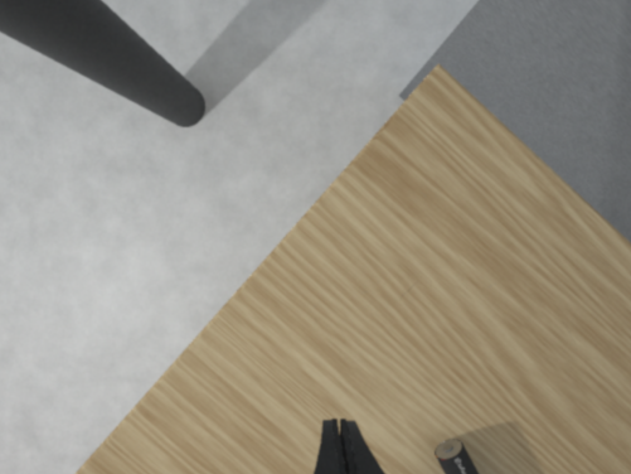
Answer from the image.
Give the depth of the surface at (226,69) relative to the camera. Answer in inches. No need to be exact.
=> 38 inches
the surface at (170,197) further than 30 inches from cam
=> Yep
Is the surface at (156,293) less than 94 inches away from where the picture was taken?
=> Yep
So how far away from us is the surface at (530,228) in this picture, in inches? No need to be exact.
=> 10 inches
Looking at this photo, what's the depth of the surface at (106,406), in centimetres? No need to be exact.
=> 103 centimetres
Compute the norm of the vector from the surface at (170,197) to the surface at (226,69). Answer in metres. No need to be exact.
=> 0.30 metres
